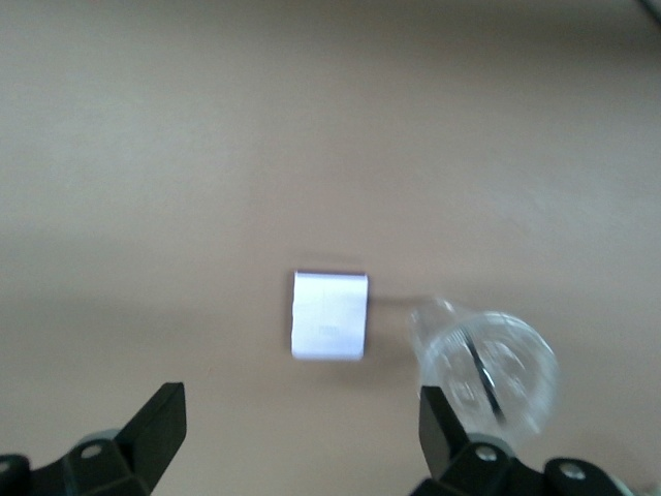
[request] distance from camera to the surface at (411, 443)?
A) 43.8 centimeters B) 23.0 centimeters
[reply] A)
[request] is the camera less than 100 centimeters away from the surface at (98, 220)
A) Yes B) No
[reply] A)
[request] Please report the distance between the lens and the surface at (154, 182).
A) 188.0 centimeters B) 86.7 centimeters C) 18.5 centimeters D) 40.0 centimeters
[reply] D)
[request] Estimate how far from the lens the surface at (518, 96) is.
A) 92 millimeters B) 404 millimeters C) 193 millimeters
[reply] B)
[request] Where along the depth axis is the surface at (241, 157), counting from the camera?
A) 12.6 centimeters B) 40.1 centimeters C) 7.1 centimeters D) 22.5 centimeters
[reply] B)
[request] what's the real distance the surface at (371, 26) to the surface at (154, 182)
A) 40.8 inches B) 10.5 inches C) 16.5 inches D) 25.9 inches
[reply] B)
